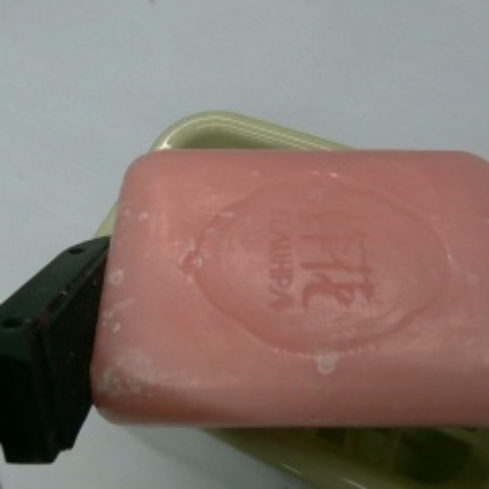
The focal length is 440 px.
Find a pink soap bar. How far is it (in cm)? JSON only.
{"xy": [318, 304], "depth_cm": 7.2}
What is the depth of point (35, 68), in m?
0.201
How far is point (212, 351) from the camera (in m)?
0.070
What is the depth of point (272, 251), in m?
0.076
